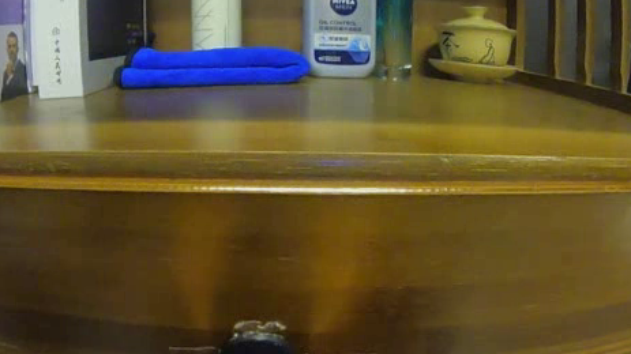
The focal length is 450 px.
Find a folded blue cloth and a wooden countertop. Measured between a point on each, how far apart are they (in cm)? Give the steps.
Folded blue cloth: pixel (213, 67), depth ≈ 30.4 cm
Wooden countertop: pixel (284, 138), depth ≈ 14.8 cm
Difference across the image ≈ 9.1 cm
Depth difference = 30.4 - 14.8 = 15.6 cm
Distance = √(difference across the image² + depth difference²) = √(9.1² + 15.6²) = 18.1 cm
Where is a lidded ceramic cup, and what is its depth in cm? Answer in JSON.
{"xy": [477, 42], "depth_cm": 35.2}
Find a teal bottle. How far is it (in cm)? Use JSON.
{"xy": [394, 8], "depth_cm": 34.7}
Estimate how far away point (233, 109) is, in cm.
20.6
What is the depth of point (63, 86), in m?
0.271
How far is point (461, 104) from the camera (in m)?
0.240
